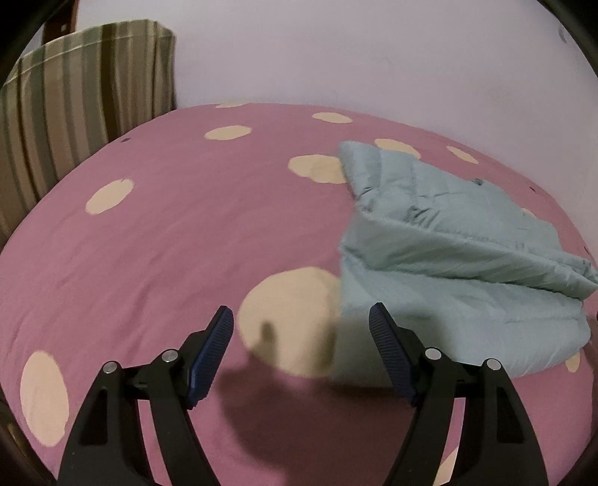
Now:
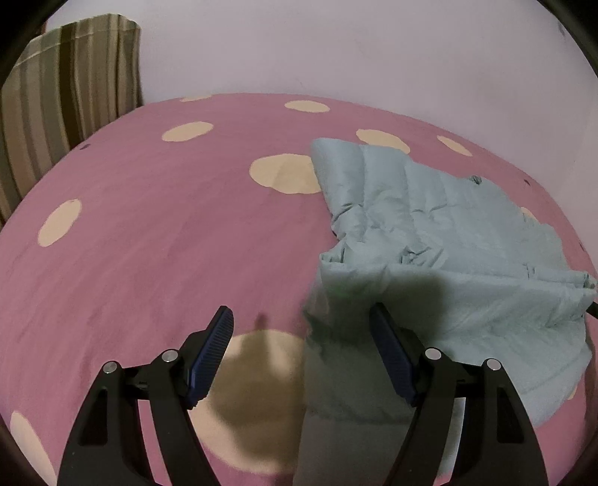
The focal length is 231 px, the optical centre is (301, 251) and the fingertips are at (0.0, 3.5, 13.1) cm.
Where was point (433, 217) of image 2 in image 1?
[435, 201]
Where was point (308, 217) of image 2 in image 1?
[337, 199]
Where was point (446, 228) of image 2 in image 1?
[445, 208]
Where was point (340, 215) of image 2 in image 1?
[362, 194]
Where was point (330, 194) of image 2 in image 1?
[355, 181]
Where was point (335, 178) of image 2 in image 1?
[358, 169]
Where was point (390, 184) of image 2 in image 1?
[400, 175]
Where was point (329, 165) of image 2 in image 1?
[353, 160]
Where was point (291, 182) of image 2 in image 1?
[322, 175]
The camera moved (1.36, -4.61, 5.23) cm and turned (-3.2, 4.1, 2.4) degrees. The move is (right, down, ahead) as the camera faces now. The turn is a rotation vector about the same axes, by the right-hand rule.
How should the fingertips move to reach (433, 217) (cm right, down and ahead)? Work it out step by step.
Same point in image 1: (435, 201)
Lens distortion: too large to triangulate
Depth by eye ≈ 19.5 cm
Right of the camera ≈ 12.8 cm
Down from the camera ≈ -3.3 cm
From the fingertips = (right, down, depth) - fingertips = (12.8, -3.3, 19.5) - (0.0, 3.5, 13.1) = (12.8, -6.8, 6.4) cm
Would the fingertips close on that exact spot? no
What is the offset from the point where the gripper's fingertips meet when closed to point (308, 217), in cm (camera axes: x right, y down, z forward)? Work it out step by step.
Same point in image 1: (337, 199)
Lens distortion: small
Corrected for the turn = (337, 199) rotated by (3.2, -4.1, -2.4) degrees = (318, 185)
Shift in y = 185 - 217 = -32 px
Pixels from centre = 185 - 251 = -66 px
Depth = (focal length · move down - pixels from centre · move ahead) / shift = (231 · (-4.61) - (-66) · 5.23) / (-32) = (-1064.91 - (-345.18)) / (-32) = -719.73 / (-32) = 22.5 cm
Right of the camera = (x - centre x) · depth / focal length = (308 - 301) · 22.5 / 231 = 0.7 cm
Down from the camera = (y - centre y) · depth / focal length = (217 - 251) · 22.5 / 231 = -3.3 cm
From the fingertips = (right, down, depth) - fingertips = (0.7, -3.3, 22.5) - (0.0, 3.5, 13.1) = (0.7, -6.8, 9.4) cm
Would the fingertips close on that exact spot? no
